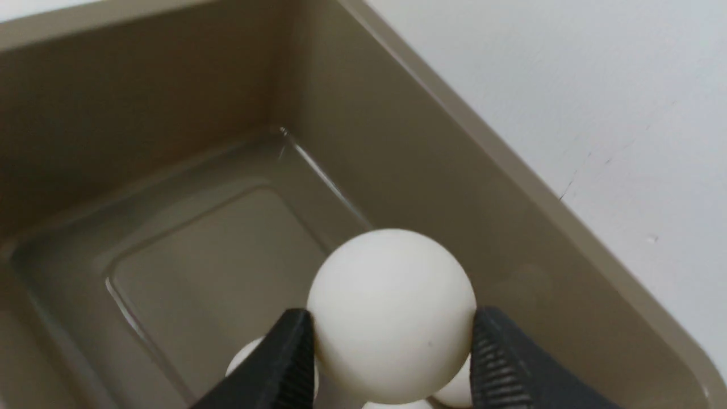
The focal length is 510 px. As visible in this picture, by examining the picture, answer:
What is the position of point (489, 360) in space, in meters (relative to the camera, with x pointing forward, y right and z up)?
(0.098, 0.022, -0.028)

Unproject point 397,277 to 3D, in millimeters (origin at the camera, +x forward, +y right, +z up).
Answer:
(115, 5, -14)

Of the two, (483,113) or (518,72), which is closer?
(518,72)

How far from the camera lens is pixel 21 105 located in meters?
0.208

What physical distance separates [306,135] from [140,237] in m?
0.120

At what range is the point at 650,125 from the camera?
0.220 m

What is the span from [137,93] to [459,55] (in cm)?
16.1

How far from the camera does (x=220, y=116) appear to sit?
0.965 ft

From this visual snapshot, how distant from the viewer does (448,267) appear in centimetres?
12.0

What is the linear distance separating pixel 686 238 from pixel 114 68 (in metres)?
0.264

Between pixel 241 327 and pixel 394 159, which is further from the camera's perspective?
pixel 394 159

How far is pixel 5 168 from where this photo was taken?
21.8 centimetres

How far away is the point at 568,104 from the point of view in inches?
9.50

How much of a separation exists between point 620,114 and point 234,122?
0.678ft

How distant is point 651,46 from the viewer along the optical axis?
206mm

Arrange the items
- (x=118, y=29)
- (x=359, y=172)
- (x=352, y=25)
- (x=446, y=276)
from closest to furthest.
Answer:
(x=446, y=276)
(x=118, y=29)
(x=352, y=25)
(x=359, y=172)

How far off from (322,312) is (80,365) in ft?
0.544

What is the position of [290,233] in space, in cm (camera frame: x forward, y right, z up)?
(29.7, -4.8, -1.2)

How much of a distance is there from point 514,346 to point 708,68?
0.539 feet

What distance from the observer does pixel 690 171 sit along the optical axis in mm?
217

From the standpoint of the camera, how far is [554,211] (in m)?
0.242

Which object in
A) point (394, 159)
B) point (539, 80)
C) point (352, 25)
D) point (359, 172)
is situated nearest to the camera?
point (539, 80)

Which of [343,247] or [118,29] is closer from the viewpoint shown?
[343,247]
